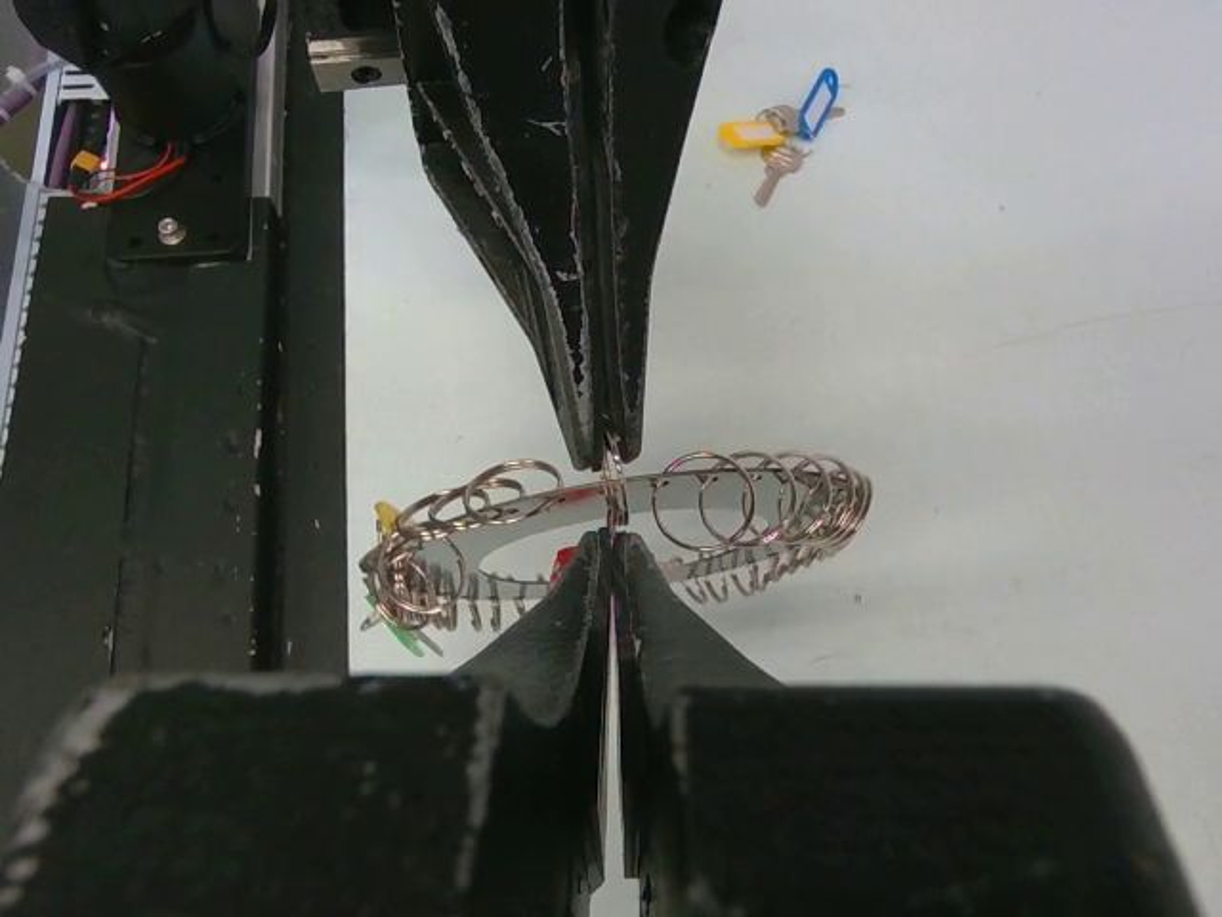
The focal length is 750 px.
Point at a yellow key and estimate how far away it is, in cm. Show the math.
Location: (745, 134)
Opposite edges: (720, 134), (783, 134)
Size in pixels = 783 - 720 = 63 px
Actual size ~ 4.1 cm
Distance from the camera = focal length * actual size / size in pixels = 750 * 4.1 / 63 = 48.8 cm
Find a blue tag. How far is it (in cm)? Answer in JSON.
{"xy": [816, 109], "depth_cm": 47.7}
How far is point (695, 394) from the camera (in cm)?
40.4
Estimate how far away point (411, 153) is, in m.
0.45
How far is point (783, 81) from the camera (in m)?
0.49
